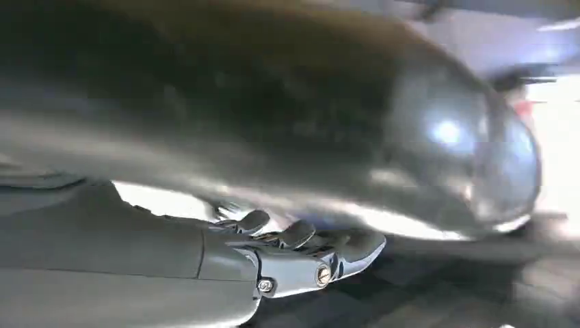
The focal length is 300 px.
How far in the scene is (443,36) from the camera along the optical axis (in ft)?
7.562
